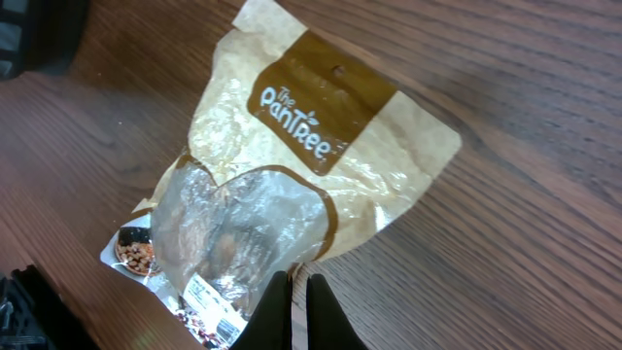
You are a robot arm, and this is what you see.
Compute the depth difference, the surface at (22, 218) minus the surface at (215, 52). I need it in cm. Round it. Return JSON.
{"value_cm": 15}

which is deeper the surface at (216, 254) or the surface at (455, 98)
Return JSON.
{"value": "surface at (216, 254)"}

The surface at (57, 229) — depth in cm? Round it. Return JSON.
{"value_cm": 34}

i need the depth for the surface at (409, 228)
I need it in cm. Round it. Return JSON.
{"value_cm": 18}

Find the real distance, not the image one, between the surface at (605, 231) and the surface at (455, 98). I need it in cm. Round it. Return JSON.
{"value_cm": 9}

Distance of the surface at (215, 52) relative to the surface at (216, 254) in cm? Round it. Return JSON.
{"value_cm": 14}

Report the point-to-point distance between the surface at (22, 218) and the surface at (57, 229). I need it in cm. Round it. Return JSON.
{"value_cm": 7}

